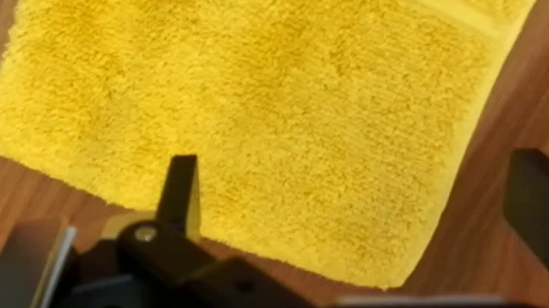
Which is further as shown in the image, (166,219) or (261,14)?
(261,14)

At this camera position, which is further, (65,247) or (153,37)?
(153,37)

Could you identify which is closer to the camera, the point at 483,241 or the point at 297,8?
the point at 297,8

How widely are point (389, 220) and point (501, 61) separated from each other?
0.267 feet

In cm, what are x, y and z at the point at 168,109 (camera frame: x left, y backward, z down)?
(4.3, -22.8, -1.8)

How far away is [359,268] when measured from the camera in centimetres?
25.9

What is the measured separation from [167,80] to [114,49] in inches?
0.94

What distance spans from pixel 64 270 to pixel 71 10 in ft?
0.452

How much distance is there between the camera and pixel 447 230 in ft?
0.863

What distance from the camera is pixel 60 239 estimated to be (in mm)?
107

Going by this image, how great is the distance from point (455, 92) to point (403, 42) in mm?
31

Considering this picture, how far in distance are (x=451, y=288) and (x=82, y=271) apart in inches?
8.07

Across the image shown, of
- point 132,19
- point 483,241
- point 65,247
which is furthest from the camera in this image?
point 483,241

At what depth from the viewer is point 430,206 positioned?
9.89 inches

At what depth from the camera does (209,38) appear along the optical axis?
220 millimetres

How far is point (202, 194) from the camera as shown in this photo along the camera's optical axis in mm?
240

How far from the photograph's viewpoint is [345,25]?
223mm

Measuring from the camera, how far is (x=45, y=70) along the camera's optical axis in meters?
0.216

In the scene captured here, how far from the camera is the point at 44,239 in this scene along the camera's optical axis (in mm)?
108

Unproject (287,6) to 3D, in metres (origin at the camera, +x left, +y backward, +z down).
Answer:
(-0.005, -0.218, -0.058)

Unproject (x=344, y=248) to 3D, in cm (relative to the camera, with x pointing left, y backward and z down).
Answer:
(-3.1, -25.4, 4.1)

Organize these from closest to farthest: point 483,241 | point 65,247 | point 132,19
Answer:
point 65,247, point 132,19, point 483,241

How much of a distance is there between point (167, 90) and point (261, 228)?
0.235 ft
